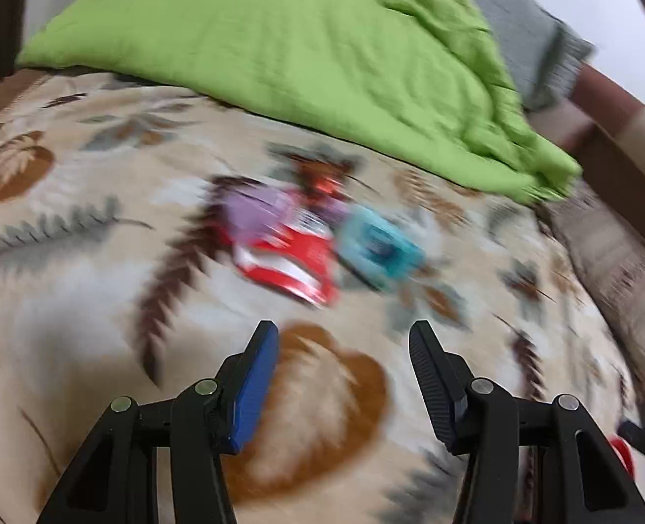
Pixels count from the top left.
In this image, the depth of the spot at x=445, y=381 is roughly 0.079 meters.
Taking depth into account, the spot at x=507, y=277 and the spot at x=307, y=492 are 0.397 meters apart.
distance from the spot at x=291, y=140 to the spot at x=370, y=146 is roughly 0.140 meters
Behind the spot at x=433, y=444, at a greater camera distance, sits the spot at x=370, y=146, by 0.277 meters.
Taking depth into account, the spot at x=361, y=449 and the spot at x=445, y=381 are 0.138 meters apart.
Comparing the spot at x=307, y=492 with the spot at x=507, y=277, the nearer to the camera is the spot at x=307, y=492.
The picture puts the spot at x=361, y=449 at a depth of 0.179 meters.
